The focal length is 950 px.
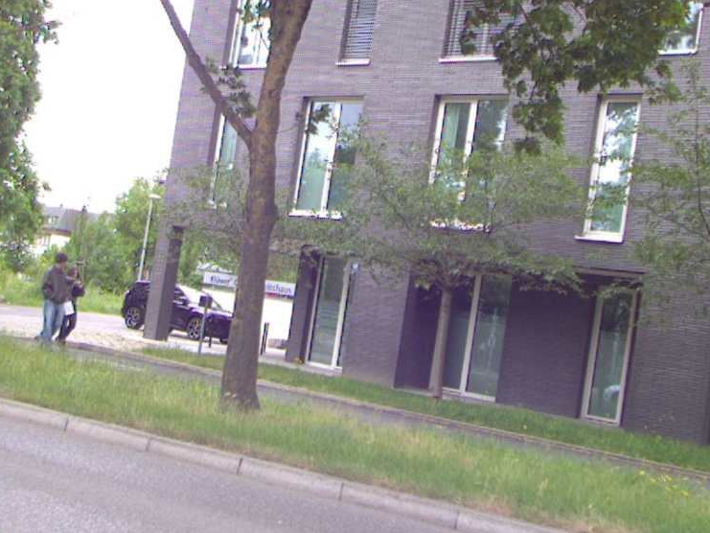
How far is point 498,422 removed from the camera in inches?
569

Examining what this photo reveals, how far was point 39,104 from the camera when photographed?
3489 centimetres

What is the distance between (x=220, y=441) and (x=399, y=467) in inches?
63.1

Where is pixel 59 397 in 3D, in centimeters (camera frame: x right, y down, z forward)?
(-316, 135, 986)

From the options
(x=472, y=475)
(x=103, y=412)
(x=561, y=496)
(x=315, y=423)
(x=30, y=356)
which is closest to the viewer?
(x=561, y=496)

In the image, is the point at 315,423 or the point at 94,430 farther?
the point at 315,423

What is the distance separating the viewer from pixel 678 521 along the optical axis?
23.4ft

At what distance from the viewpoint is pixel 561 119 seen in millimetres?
10888

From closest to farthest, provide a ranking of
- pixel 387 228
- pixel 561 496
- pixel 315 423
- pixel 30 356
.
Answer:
1. pixel 561 496
2. pixel 315 423
3. pixel 30 356
4. pixel 387 228

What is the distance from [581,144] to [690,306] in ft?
17.2

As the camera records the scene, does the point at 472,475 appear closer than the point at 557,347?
Yes

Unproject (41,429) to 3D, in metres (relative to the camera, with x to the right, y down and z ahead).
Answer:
(-3.02, 1.51, 8.86)

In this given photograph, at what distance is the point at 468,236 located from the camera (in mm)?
16375

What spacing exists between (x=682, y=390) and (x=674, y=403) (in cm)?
26

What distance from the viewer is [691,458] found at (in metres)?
13.2

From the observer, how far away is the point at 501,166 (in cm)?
1639

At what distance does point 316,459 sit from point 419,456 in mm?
1074

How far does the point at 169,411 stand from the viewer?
9517 millimetres

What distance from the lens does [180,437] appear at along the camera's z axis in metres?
8.54

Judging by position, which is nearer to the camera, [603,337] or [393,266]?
[393,266]

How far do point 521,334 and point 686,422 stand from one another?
166 inches

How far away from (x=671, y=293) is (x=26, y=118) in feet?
90.0

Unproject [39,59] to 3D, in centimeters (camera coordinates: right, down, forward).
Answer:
(-1178, -739, 3470)
